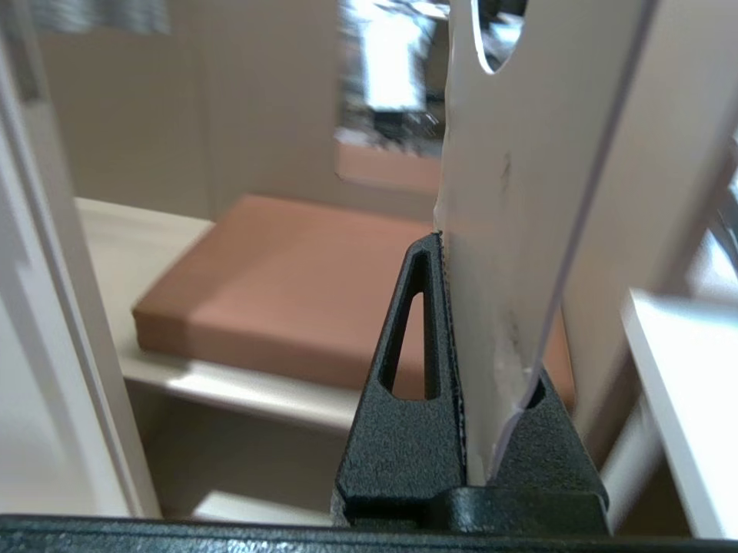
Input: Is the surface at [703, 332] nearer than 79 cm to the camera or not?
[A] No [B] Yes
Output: B
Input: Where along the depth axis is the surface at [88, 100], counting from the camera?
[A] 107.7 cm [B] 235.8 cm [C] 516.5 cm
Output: A
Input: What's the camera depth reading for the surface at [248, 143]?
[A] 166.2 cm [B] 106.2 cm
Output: B
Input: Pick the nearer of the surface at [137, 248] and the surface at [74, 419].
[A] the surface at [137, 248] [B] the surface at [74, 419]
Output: B
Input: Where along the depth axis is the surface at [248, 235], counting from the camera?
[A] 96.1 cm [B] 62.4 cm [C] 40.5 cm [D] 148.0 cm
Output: A
